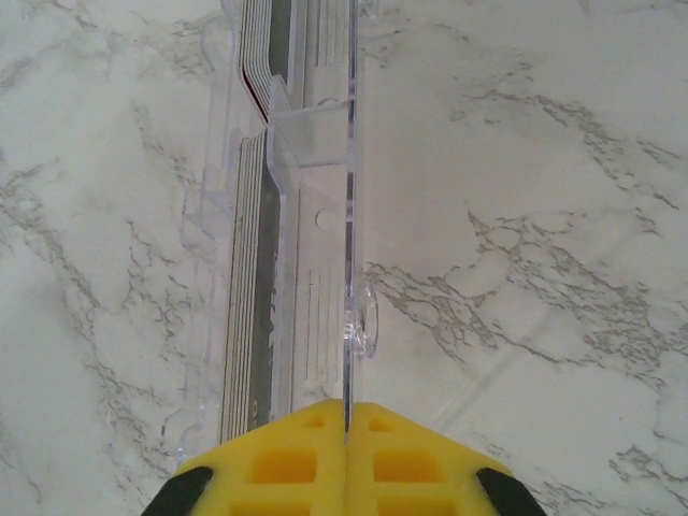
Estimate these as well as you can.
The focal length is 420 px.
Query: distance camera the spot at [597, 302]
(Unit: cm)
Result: 15.5 cm
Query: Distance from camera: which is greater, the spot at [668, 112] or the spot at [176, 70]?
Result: The spot at [176, 70]
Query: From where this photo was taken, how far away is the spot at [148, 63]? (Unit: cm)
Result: 27.7 cm
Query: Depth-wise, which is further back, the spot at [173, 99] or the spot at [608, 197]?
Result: The spot at [173, 99]
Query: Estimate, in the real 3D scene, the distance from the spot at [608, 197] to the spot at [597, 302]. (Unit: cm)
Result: 4.1 cm
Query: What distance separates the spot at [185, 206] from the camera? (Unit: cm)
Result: 24.0 cm
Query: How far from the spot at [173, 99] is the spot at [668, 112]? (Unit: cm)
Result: 25.4 cm
